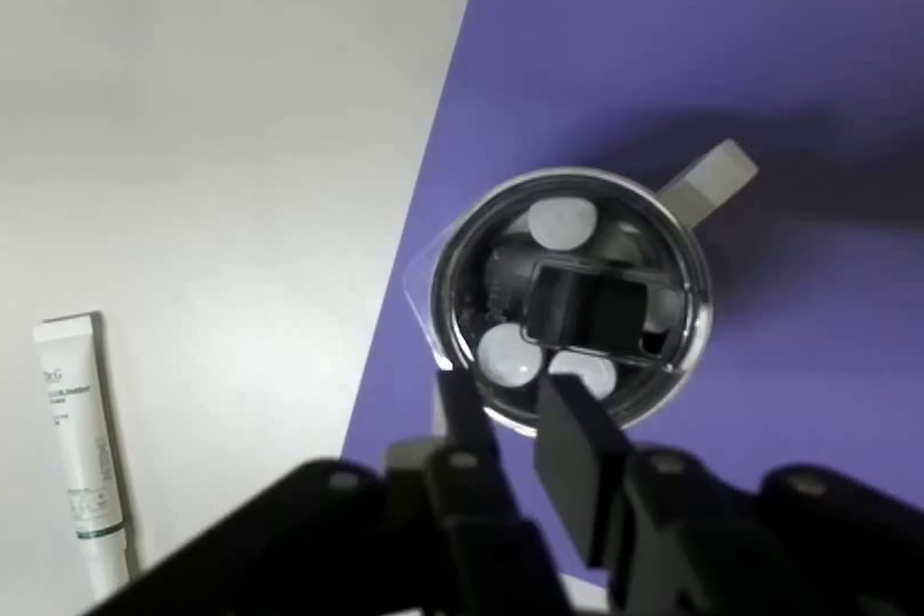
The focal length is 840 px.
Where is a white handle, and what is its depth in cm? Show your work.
Pixel: (722, 170)
Edge pixels: (672, 212), (744, 154)
Apparent size = sqrt((744 - 672)**2 + (212 - 154)**2) = 92 px
Physical size ~ 3.0 cm
Distance from the camera = focal length * physical size / apparent size = 840 * 3.0 / 92 = 27.4 cm
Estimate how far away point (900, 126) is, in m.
0.315
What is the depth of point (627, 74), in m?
0.338
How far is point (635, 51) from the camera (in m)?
0.336
